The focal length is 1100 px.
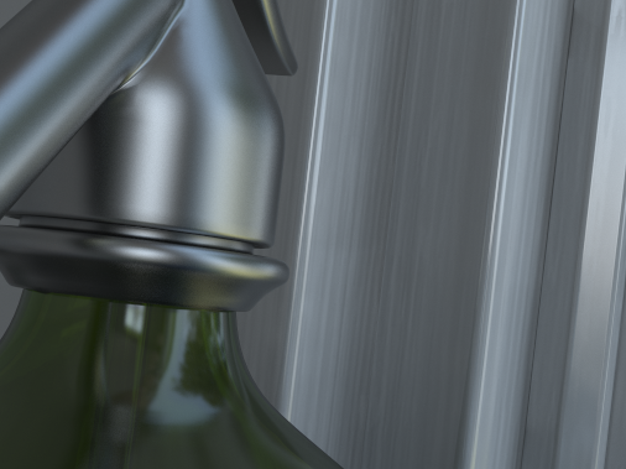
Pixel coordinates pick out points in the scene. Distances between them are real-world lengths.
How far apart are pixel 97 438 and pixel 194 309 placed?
529 mm

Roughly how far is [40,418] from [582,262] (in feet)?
10.3

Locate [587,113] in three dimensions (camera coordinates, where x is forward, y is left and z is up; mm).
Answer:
(280, -70, 31)

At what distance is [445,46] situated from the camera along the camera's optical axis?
0.94 ft

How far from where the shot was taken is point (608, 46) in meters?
0.28

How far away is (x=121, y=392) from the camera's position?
6.05m

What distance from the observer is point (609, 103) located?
278 mm

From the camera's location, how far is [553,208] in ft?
0.93

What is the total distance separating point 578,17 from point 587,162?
0.13ft

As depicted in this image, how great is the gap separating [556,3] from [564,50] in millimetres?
12

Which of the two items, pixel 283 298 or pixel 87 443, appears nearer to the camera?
pixel 283 298

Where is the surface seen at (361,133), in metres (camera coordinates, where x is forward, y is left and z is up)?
(0.29, -0.01, 0.03)

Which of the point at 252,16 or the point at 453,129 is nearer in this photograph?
the point at 252,16

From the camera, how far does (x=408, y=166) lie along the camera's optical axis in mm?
291

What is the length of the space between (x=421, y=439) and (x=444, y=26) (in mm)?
108

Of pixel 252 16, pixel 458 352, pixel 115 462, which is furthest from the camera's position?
pixel 115 462

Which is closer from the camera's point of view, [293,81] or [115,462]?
[293,81]

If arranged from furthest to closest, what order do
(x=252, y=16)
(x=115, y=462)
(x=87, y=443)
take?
(x=115, y=462) > (x=87, y=443) > (x=252, y=16)

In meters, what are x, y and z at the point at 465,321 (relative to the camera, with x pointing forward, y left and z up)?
(0.27, -0.04, -0.02)

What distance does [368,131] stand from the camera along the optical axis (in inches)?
11.4

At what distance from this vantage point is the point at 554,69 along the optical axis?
0.28m

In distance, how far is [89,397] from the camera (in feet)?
11.8
